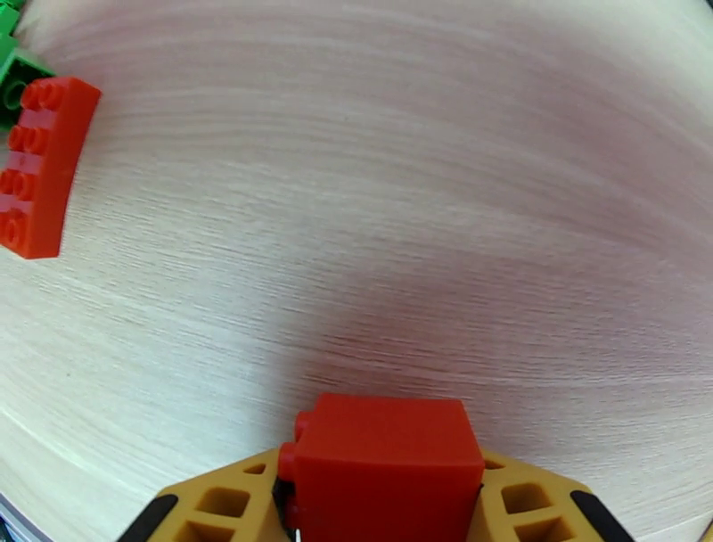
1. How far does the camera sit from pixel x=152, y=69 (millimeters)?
The camera is 95 millimeters from pixel x=152, y=69.
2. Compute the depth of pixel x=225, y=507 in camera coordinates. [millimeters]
It's roughly 66 millimeters from the lens.
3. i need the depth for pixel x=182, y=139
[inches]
Roughly 3.8 inches from the viewpoint.
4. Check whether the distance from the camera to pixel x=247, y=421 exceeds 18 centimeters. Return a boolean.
false
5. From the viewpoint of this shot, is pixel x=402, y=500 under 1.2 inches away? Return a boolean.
false
